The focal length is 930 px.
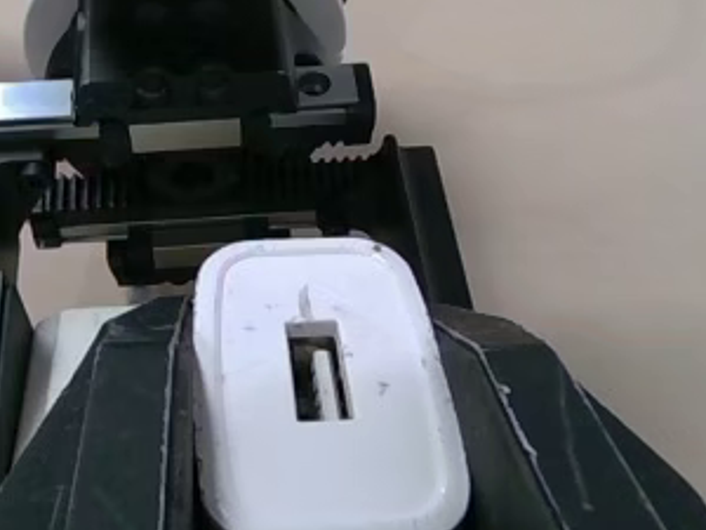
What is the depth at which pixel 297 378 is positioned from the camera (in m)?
0.086

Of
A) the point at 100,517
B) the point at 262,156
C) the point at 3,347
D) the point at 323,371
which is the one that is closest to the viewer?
the point at 100,517

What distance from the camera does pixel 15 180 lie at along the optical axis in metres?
0.147

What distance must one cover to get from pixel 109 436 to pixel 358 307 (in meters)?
0.030

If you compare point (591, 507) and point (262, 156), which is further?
point (262, 156)

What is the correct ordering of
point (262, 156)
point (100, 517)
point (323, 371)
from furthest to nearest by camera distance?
point (262, 156) → point (323, 371) → point (100, 517)

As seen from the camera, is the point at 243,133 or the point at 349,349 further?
the point at 243,133

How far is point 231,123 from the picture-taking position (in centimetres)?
14.4

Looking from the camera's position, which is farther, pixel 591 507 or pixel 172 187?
pixel 172 187

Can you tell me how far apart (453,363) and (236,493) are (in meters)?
0.024

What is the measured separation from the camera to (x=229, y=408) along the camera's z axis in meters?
0.079

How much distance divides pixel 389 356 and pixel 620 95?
0.227 meters

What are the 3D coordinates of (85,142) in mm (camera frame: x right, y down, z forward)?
(-44, -20, 149)

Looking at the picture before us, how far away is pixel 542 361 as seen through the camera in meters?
0.081

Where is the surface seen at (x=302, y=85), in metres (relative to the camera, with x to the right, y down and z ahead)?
(-0.009, -0.029, 0.151)

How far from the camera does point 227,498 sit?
7.3 centimetres

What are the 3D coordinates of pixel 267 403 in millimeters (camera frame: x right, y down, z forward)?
(-8, 12, 80)

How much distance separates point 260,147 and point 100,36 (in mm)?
31

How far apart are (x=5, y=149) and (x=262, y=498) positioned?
0.095m

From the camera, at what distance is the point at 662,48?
1.042 feet

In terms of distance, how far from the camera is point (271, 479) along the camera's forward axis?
0.243 ft

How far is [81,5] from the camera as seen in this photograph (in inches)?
5.68

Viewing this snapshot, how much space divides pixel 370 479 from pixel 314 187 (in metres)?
0.092
